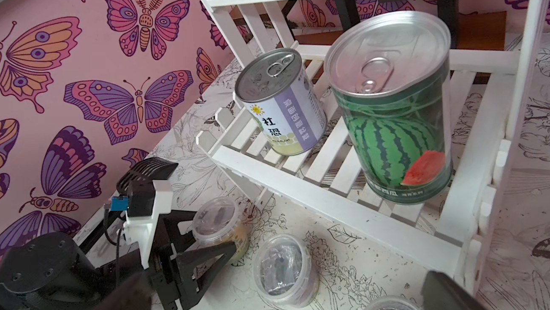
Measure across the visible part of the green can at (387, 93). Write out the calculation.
Actual size ~ 13.3 cm
Endpoints: (387, 13), (388, 200)
Size in pixels = sqrt((388 - 387)**2 + (200 - 13)**2) = 187 px
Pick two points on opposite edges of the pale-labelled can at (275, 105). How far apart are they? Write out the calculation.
Actual size ~ 6.4 cm
Endpoints: (253, 115), (313, 90)
Size in pixels = sqrt((313 - 253)**2 + (115 - 90)**2) = 65 px
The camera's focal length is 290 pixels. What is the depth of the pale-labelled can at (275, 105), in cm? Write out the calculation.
Distance = focal length * actual size / size in pixels = 290 * 6.4 / 65 = 28.6 cm
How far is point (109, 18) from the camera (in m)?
0.65
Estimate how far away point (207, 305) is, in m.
0.40
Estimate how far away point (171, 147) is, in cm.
67.8
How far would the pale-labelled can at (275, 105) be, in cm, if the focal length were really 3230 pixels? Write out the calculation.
Distance = focal length * actual size / size in pixels = 3230 * 6.4 / 65 = 318.0 cm
